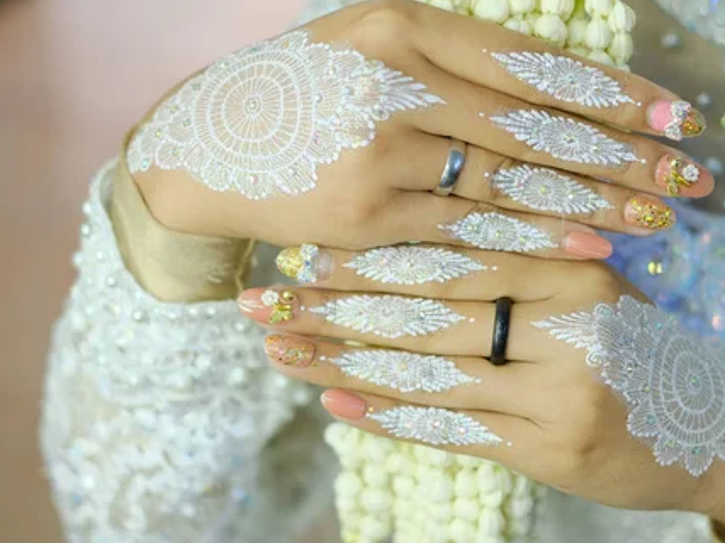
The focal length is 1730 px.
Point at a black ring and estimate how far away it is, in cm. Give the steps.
Position in the image: (501, 331)
Endpoints: (496, 365), (505, 297)
Span in the image = √((505 − 496)² + (365 − 297)²) = 69 px
Physical span ≈ 2.0 cm
Distance = focal length × physical span ÷ span in the image = 1730 × 2.0 ÷ 69 = 50.1 cm
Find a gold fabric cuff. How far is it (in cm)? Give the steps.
Position in the image: (174, 251)
Endpoints: (111, 206), (236, 294)
Span in the image = √((236 − 111)² + (294 − 206)²) = 153 px
Physical span ≈ 4.8 cm
Distance = focal length × physical span ÷ span in the image = 1730 × 4.8 ÷ 153 = 54.3 cm
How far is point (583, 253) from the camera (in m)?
0.51
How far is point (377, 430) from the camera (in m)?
0.53
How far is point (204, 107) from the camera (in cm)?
51.6
